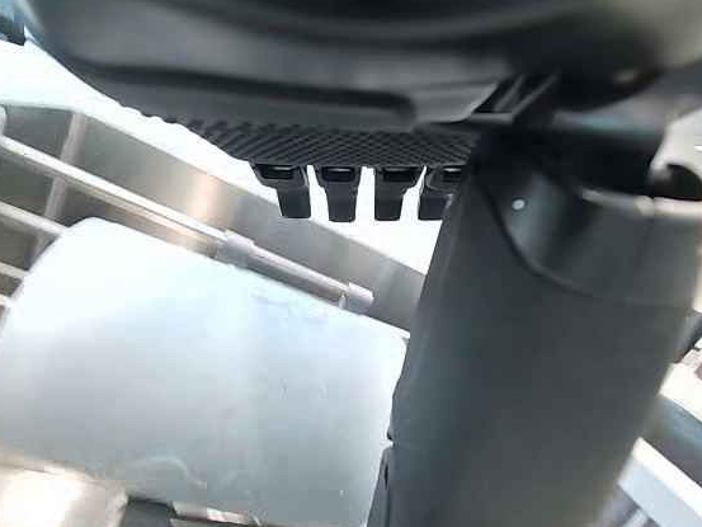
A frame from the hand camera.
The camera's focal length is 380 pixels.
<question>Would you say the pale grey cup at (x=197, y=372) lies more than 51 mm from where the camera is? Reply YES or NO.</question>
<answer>YES.</answer>
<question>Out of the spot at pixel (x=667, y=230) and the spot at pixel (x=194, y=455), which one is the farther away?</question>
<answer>spot at pixel (x=194, y=455)</answer>
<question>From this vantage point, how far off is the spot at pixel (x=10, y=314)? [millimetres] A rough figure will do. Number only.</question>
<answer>115</answer>
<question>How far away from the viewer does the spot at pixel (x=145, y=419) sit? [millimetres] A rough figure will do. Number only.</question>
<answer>121</answer>
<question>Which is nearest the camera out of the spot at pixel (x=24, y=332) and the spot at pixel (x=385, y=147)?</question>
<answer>spot at pixel (x=385, y=147)</answer>
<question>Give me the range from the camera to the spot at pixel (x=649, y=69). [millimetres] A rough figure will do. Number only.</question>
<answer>44</answer>
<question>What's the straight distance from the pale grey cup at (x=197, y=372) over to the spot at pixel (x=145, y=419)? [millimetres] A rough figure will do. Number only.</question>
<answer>20</answer>
